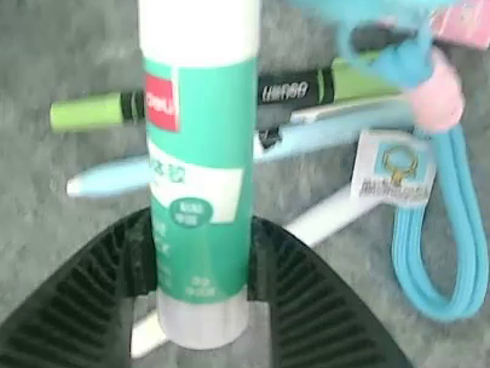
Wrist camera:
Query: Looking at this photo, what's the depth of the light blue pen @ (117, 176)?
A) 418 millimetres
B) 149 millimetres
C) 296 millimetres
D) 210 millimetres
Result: D
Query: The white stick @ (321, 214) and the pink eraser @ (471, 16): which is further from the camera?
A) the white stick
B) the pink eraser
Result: A
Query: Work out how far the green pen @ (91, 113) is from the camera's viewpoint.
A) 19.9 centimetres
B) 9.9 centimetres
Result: A
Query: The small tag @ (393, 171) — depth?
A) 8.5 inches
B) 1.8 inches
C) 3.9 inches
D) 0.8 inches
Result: A
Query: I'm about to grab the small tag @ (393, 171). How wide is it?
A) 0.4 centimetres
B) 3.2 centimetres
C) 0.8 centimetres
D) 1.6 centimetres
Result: B
